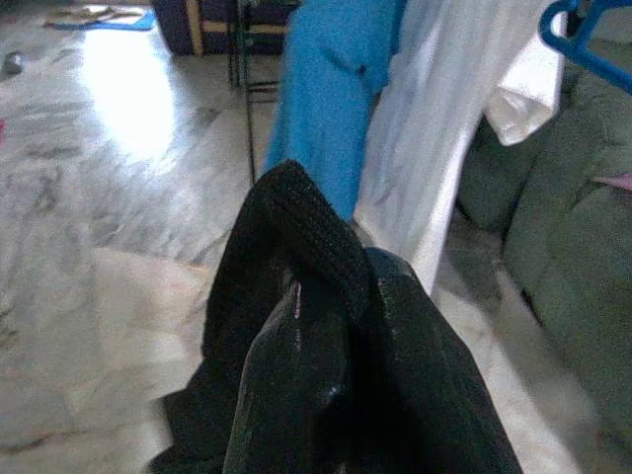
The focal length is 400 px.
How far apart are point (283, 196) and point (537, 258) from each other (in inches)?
38.81

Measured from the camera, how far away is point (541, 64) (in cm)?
58.5

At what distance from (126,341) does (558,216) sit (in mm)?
954

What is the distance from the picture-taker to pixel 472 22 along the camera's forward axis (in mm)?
608

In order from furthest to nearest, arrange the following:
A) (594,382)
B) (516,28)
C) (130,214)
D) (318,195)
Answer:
(130,214), (594,382), (516,28), (318,195)

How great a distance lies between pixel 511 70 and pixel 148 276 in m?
0.87

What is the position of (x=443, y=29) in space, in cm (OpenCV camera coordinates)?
(19.4, -32.7, 63.6)

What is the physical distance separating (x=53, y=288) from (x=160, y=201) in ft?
1.20

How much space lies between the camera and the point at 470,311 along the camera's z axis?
99.3cm

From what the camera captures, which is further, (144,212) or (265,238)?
(144,212)

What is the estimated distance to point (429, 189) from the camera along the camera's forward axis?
0.77m

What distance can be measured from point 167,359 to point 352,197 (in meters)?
0.52

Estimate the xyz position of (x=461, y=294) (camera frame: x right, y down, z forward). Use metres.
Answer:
(0.360, 0.152, 1.032)

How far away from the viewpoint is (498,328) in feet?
3.16

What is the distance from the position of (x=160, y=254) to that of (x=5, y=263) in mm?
361

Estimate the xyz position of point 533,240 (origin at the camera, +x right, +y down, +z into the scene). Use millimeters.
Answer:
(493, 11, 932)

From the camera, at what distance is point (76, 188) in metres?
1.20

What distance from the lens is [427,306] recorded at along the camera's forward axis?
0.07 m

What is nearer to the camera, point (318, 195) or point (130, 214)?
point (318, 195)

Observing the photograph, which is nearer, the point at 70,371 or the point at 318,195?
the point at 318,195

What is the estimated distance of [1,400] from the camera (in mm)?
779

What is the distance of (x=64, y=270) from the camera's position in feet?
3.19

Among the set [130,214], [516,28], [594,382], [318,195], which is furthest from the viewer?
[130,214]
